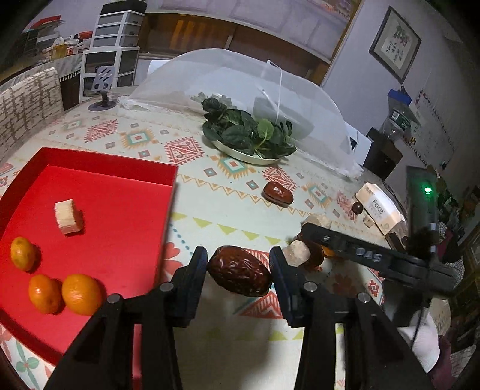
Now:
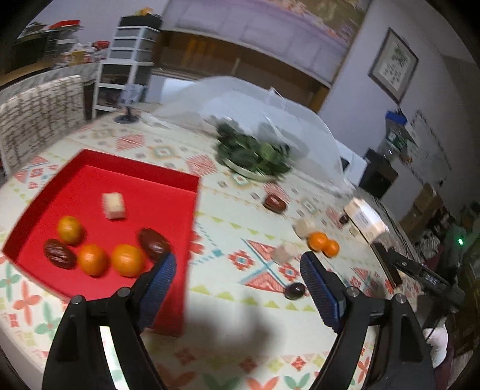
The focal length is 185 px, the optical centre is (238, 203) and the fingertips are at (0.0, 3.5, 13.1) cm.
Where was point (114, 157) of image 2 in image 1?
[75, 152]
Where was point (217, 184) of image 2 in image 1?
[204, 172]
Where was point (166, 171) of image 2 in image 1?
[137, 162]
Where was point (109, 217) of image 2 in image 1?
[64, 232]
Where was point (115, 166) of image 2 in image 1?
[77, 162]
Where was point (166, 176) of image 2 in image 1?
[136, 168]
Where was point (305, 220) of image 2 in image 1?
[316, 212]
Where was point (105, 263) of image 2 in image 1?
[59, 296]
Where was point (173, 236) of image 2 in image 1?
[141, 251]
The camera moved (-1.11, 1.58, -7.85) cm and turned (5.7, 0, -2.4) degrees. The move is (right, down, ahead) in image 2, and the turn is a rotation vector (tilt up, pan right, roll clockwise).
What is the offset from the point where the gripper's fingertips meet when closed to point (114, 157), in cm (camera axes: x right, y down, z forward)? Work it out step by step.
Same point in image 1: (75, 152)
Lens distortion: too large to triangulate
Depth by eye ≈ 25.0 cm
Right of the camera ≈ -20.8 cm
Down from the camera ≈ -7.7 cm
From the fingertips = (right, down, depth) - fingertips = (-20.8, -7.7, 25.0) - (0.0, 3.5, 13.1) = (-20.8, -11.2, 11.9) cm
Between the fingers? no
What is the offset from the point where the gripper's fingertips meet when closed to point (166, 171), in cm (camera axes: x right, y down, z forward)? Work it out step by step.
Same point in image 1: (137, 162)
Lens distortion: too large to triangulate
Depth by eye ≈ 27.8 cm
Right of the camera ≈ -11.6 cm
Down from the camera ≈ -5.2 cm
From the fingertips = (right, down, depth) - fingertips = (-11.6, -5.2, 27.8) - (0.0, 3.5, 13.1) = (-11.6, -8.7, 14.7) cm
Between the fingers? no
